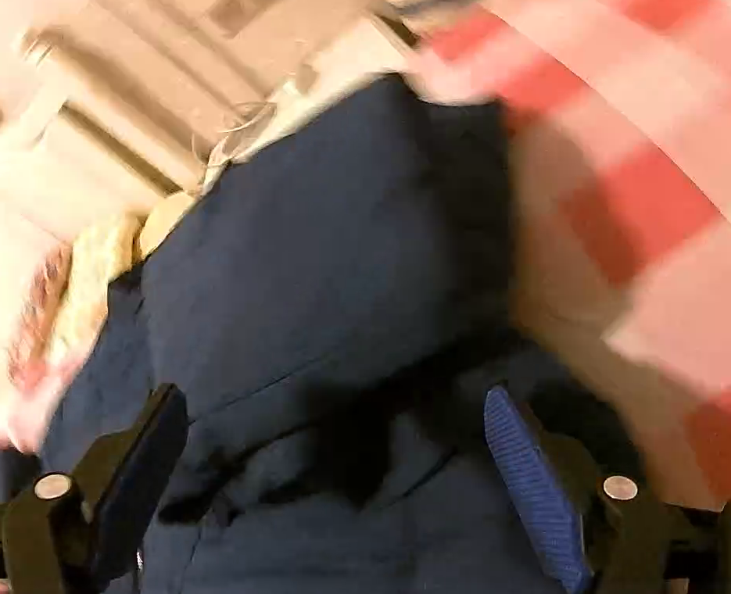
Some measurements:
(1) Estimate depth: the spot at column 75, row 252. (in mm) A rough figure will do.
Solution: Looks like 1016 millimeters.
(2) How far off is the spot at column 76, row 262 from whoever took this picture? (in mm) A rough figure will do.
Solution: Close to 981 millimeters.
(3) What's the camera-distance offset of the spot at column 28, row 81 beyond the spot at column 32, row 506? (in mm) A rough figure will do.
Solution: Roughly 772 millimeters farther from the camera.
(4) depth check: the spot at column 217, row 96 beyond the spot at column 618, row 313? (Y/N)
Solution: Y
